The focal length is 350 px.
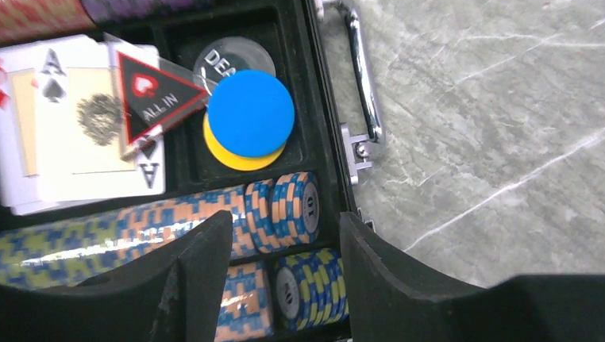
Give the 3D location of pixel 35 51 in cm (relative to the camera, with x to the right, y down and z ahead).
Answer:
(-15.1, -6.7, 19.1)

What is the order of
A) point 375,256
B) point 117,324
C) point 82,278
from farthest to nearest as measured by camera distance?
point 82,278
point 375,256
point 117,324

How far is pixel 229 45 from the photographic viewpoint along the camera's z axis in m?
0.21

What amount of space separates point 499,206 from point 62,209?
26.7 centimetres

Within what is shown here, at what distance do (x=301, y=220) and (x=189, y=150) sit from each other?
81 millimetres

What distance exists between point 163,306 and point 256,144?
5.21 inches

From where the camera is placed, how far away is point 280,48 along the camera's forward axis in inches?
8.30

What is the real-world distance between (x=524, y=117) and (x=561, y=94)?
0.102ft

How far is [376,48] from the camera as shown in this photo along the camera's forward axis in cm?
23.0

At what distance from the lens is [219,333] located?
170 mm

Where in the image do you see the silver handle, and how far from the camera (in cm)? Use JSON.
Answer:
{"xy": [361, 75], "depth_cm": 21.8}

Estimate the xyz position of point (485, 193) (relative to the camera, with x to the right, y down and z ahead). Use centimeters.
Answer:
(12.0, 1.5, 22.7)

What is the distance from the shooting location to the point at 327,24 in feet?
0.75

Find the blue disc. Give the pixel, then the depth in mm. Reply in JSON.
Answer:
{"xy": [250, 113], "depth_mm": 197}

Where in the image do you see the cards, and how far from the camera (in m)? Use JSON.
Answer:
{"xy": [74, 123], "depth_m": 0.189}

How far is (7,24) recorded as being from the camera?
0.596 ft

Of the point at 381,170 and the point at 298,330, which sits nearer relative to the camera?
the point at 298,330

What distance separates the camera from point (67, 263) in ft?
0.55

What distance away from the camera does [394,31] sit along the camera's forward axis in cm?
23.1

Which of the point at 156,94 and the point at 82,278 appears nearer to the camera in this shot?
the point at 82,278
